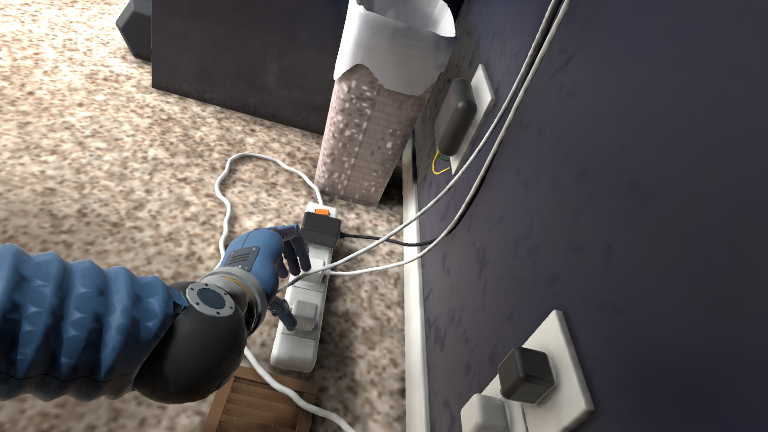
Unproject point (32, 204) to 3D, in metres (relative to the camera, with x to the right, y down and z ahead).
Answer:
(-0.499, -0.016, 0.671)

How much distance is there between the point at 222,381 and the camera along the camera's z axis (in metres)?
0.335

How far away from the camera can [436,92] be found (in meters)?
0.936

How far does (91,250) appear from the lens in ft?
2.115

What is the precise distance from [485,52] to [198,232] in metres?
0.509

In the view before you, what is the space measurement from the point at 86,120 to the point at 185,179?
0.723 ft

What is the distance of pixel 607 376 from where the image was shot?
11.37 inches

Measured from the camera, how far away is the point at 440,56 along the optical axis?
692mm

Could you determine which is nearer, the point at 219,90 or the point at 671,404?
the point at 671,404

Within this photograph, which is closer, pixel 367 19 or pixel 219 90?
pixel 367 19

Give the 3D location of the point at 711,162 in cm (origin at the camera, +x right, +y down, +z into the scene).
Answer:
(17.6, -2.9, 25.3)

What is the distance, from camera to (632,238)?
0.298 m

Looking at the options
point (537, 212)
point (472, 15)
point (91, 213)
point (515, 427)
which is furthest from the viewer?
point (472, 15)

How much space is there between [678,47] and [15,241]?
0.756 m

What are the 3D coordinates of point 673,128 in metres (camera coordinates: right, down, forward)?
(0.176, -0.053, 0.287)

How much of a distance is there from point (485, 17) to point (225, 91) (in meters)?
0.542

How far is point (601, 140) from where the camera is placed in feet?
1.168

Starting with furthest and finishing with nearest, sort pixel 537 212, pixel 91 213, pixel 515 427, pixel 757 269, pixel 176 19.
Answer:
pixel 176 19
pixel 91 213
pixel 537 212
pixel 515 427
pixel 757 269

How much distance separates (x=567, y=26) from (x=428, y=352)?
40.8cm

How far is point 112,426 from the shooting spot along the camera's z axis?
0.496m

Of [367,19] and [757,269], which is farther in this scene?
[367,19]

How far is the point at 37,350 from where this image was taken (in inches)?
9.86

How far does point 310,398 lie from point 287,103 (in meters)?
0.623
